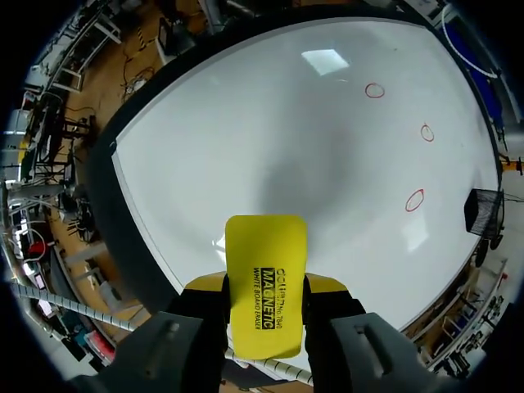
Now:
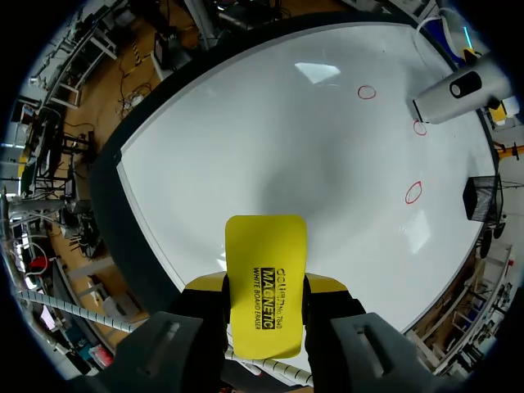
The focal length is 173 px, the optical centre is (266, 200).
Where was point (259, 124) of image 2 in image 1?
[262, 116]
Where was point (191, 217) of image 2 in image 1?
[186, 209]
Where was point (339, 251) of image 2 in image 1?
[335, 253]
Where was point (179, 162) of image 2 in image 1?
[176, 151]
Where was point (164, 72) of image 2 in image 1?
[167, 57]
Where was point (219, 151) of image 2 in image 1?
[218, 142]
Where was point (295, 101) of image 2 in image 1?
[300, 94]
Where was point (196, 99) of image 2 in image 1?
[196, 86]
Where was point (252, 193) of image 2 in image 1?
[250, 188]
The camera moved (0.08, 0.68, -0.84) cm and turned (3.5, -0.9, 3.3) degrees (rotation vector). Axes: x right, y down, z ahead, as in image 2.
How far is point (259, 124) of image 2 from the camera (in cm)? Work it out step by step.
Match in image 1: (262, 116)
Lens distortion: too large to triangulate
Estimated depth ≈ 19.2 cm
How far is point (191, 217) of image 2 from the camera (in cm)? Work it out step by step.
Match in image 1: (186, 209)
Lens distortion: too large to triangulate
Estimated depth ≈ 20.0 cm
